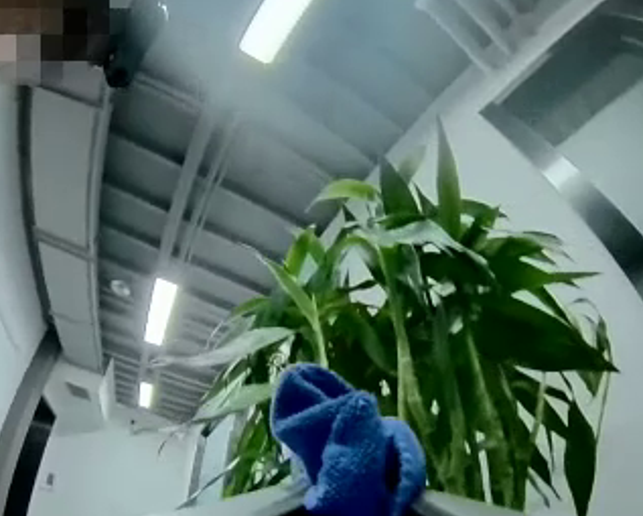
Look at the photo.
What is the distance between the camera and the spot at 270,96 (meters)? 1.982 m
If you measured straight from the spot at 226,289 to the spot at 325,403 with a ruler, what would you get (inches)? 125.3 in
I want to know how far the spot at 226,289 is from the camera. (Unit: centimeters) 310.8 cm
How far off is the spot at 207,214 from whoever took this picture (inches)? 101.8 in
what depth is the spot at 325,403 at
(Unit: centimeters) 9.0 cm
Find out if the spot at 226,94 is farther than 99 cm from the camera yes
